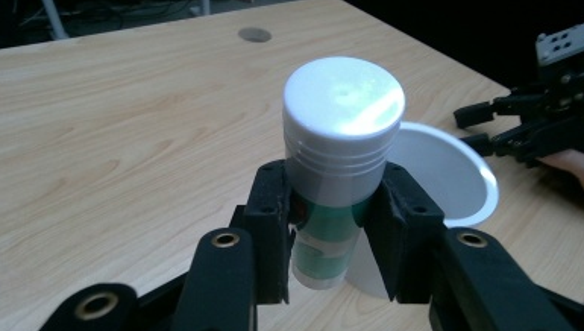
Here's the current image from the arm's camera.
depth at the spot at pixel (483, 84): 0.489 metres.
distance camera to the spot at pixel (117, 15): 1.763 metres.
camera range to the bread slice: No bread slice in view.
white cup (x, y): (452, 175)
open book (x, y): Open book not found.
pixel of the white-capped green bottle: (337, 161)
